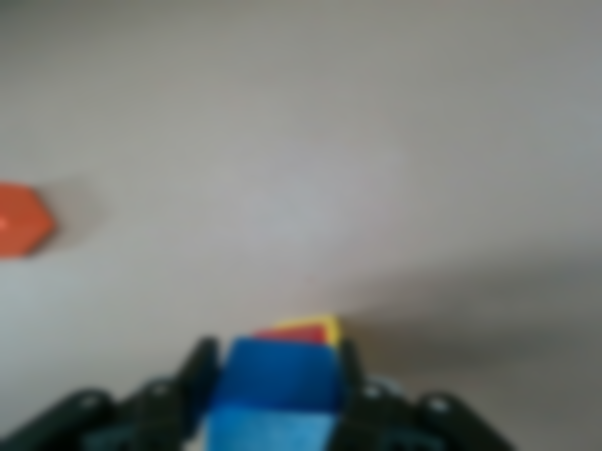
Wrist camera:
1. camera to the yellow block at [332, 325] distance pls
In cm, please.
27.0 centimetres
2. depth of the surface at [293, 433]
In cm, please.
12.4 centimetres
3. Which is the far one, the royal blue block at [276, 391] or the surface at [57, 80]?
the surface at [57, 80]
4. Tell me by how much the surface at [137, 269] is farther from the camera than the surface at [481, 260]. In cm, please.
5.5 centimetres
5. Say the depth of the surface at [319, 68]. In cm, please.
29.2 centimetres
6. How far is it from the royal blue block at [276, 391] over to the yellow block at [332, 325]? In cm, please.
14.0 centimetres
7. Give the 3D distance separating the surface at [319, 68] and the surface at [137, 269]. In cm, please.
23.1 centimetres
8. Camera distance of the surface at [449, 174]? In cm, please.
27.0 centimetres
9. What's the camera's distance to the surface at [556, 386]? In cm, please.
25.2 centimetres
